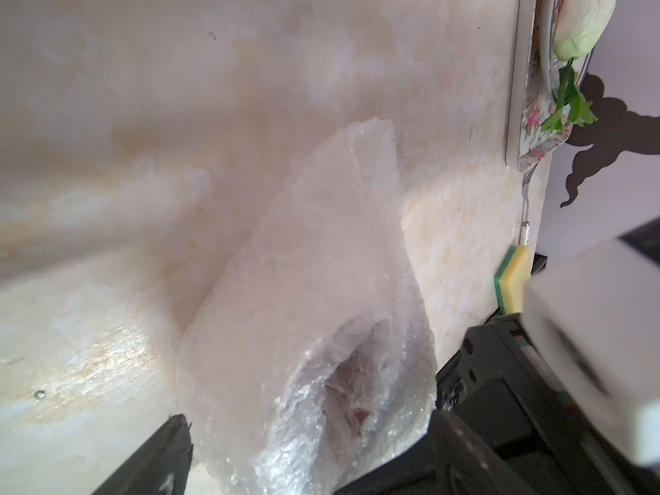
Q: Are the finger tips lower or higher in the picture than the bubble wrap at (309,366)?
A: The finger tips are lower in the picture.
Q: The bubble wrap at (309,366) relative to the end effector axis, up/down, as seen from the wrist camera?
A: To line the gripper up with the bubble wrap at (309,366) in its own frame, it must move 0.5 cm up.
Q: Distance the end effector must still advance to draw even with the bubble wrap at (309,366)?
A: Along where the gripper points, the separation between its tips and the bubble wrap at (309,366) is 2.4 cm.
